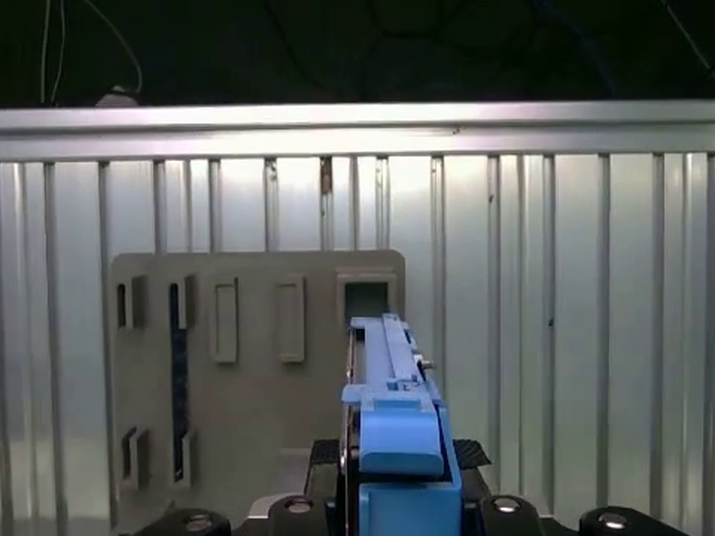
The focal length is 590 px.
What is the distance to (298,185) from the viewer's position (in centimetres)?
41.8

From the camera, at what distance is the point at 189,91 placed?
1227 mm

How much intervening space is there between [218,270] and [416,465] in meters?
0.315

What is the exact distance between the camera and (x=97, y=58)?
122.0 centimetres

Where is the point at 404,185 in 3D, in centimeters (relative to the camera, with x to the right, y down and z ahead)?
(3.3, -5.9, 41.8)

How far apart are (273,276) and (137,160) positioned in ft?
0.421

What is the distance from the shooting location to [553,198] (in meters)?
0.421

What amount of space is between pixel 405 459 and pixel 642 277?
362 mm

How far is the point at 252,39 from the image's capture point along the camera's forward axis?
1215mm

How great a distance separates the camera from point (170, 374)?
1.377 feet

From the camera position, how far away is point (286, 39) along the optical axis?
121.4 cm

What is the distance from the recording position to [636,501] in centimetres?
43.6

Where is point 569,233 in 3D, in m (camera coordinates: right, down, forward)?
(0.151, -0.025, 0.422)

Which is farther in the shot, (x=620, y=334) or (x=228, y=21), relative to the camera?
(x=228, y=21)

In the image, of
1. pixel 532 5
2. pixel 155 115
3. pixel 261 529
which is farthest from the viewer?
pixel 532 5

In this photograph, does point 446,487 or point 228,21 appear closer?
point 446,487

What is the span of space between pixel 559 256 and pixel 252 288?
0.219m

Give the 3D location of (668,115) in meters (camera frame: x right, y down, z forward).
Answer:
(0.220, -0.108, 0.412)

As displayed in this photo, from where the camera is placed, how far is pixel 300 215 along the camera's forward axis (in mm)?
419

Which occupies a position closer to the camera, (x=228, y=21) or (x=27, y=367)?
(x=27, y=367)

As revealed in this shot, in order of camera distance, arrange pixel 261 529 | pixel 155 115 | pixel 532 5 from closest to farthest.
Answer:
1. pixel 261 529
2. pixel 155 115
3. pixel 532 5

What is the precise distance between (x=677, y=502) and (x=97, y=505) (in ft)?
1.388

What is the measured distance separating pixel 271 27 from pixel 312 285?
37.82 inches
